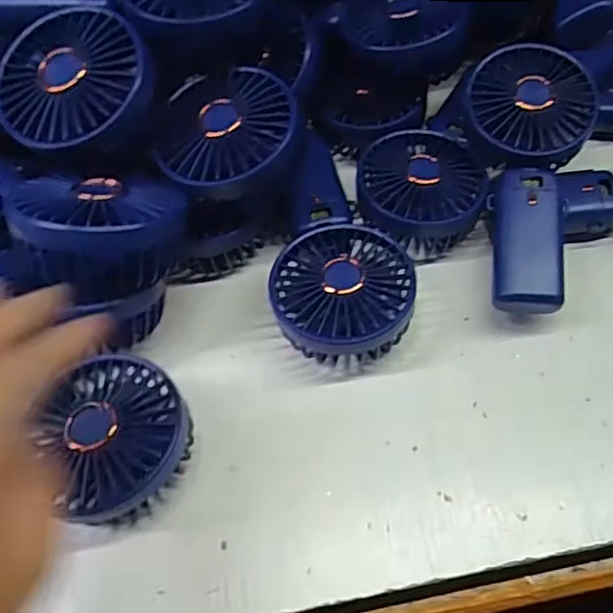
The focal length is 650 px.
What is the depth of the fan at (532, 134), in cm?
42.5
